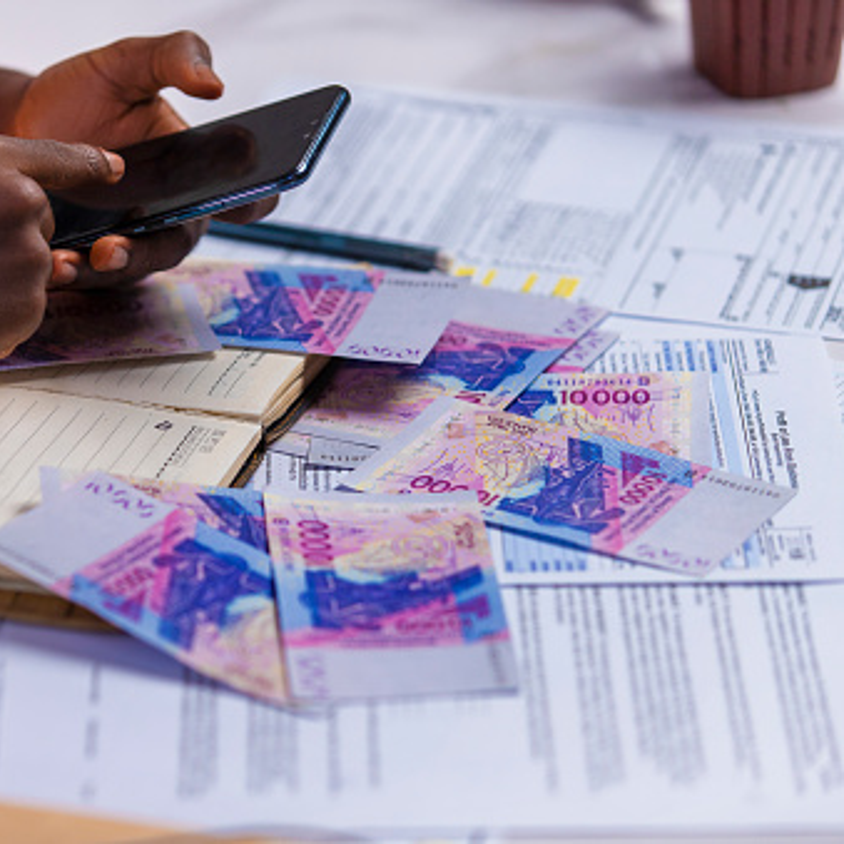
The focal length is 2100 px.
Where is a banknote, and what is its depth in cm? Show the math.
Pixel: (573, 489)
Opposite edges: (384, 449), (768, 519)
Span in the image = √((768 − 384)² + (519 − 449)²) = 390 px
Actual span ≈ 12.7 cm
Distance from the camera = focal length × actual span / span in the image = 2100 × 12.7 / 390 = 68.4 cm
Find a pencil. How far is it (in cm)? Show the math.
Pixel: (334, 245)
Opposite edges: (210, 225), (451, 262)
Span in the image = √((451 − 210)² + (262 − 225)²) = 244 px
Actual span ≈ 9.6 cm
Distance from the camera = focal length × actual span / span in the image = 2100 × 9.6 / 244 = 82.6 cm
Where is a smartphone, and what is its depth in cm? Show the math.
Pixel: (202, 170)
Opposite edges: (53, 235), (349, 100)
Span in the image = √((349 − 53)² + (235 − 100)²) = 325 px
Actual span ≈ 11.6 cm
Distance from the camera = focal length × actual span / span in the image = 2100 × 11.6 / 325 = 75.0 cm
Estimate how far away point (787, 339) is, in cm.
75.8
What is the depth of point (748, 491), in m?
0.679
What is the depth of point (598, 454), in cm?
69.3
